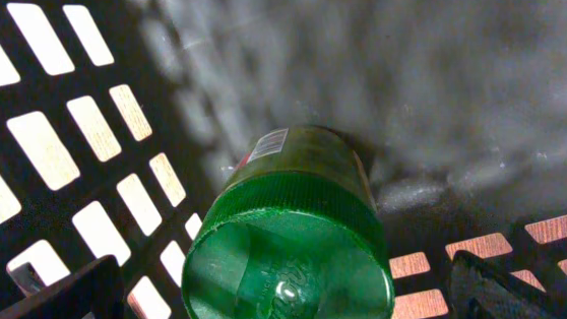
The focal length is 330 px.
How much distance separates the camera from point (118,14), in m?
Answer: 0.151 m
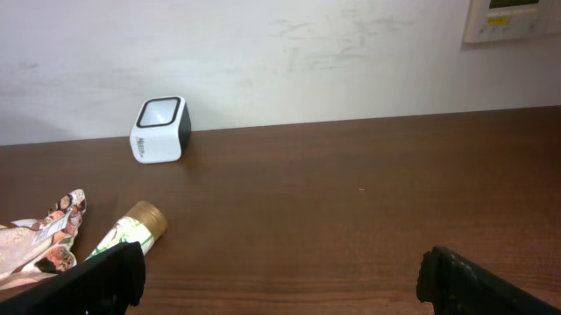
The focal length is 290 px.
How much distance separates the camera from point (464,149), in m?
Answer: 0.477 m
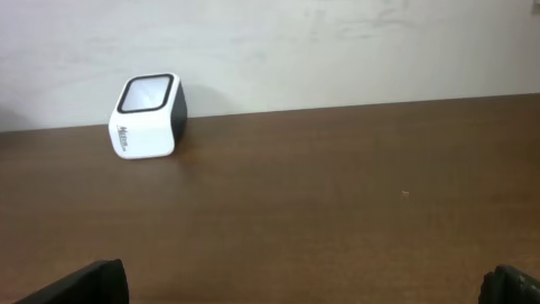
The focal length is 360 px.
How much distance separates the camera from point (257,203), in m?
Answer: 0.418 m
